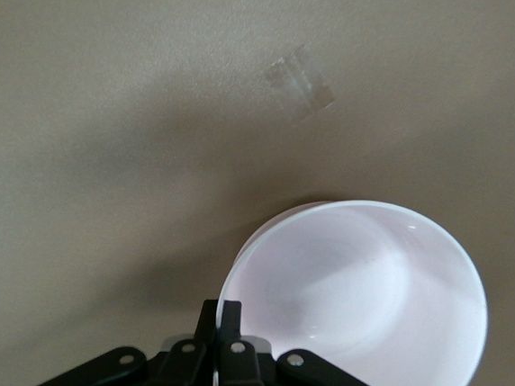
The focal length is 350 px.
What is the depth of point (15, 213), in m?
0.16
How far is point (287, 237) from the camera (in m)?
0.18
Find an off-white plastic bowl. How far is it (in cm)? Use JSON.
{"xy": [361, 283], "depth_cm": 18.7}
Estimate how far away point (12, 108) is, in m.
0.15
